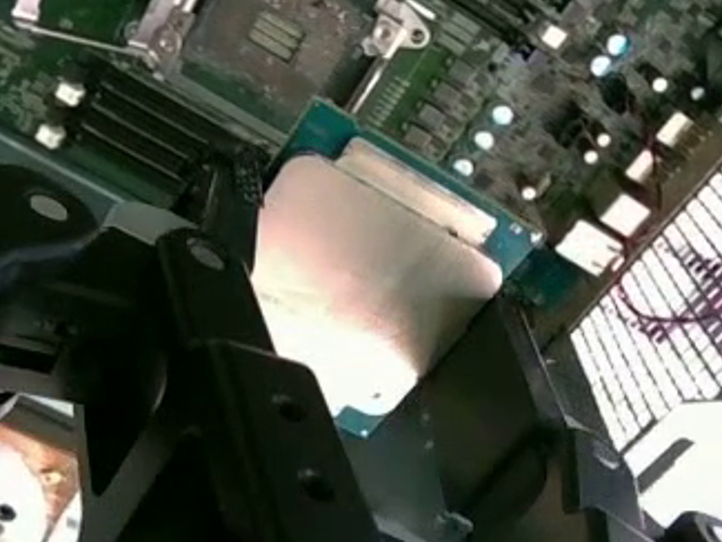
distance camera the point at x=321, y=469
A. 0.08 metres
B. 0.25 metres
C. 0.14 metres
A
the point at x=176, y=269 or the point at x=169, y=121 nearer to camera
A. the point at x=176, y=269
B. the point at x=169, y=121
A
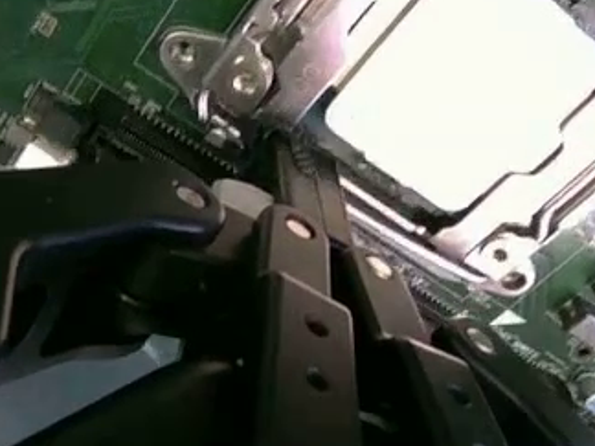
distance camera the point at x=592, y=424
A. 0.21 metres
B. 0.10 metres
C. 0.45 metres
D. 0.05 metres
A
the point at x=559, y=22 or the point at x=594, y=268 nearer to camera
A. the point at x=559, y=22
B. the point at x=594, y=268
A
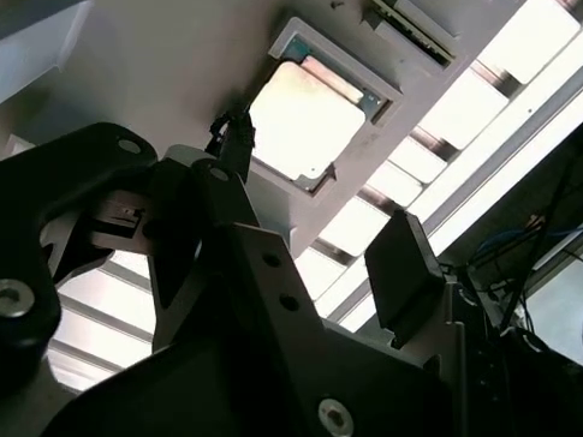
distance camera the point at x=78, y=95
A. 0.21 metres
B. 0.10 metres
A
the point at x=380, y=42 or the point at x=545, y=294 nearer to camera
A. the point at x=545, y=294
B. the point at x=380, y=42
B
